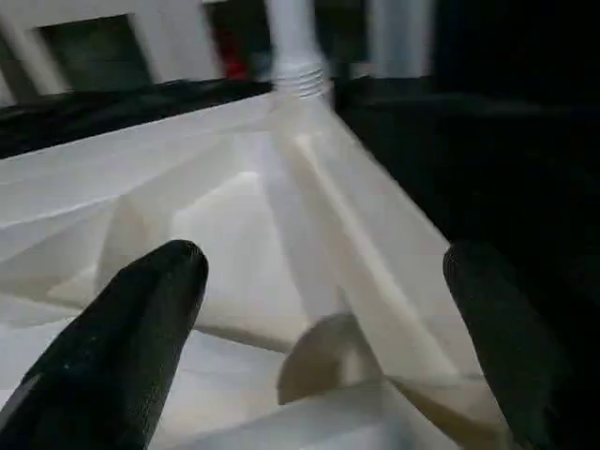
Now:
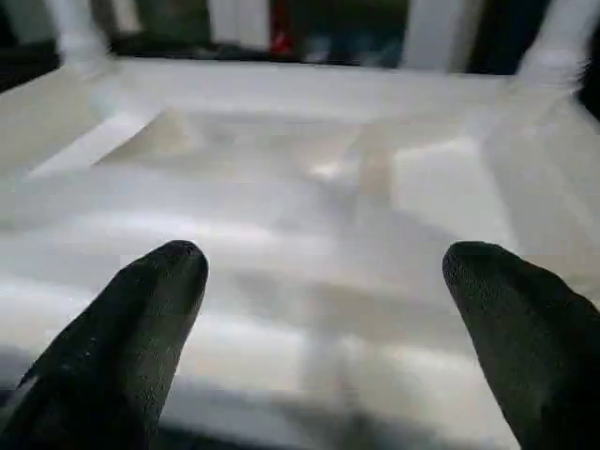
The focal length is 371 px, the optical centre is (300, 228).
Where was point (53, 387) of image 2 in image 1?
on the gripper
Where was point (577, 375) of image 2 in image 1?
on the gripper
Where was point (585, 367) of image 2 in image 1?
on the gripper
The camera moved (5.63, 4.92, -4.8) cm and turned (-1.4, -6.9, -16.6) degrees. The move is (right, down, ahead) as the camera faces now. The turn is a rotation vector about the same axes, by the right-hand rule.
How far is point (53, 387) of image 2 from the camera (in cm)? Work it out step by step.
In image 1: it moves with the camera, so can't triangulate
Depth by eye ≈ 5.6 cm
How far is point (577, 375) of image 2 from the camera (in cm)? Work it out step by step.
In image 1: it moves with the camera, so can't triangulate
Depth by eye ≈ 5.4 cm
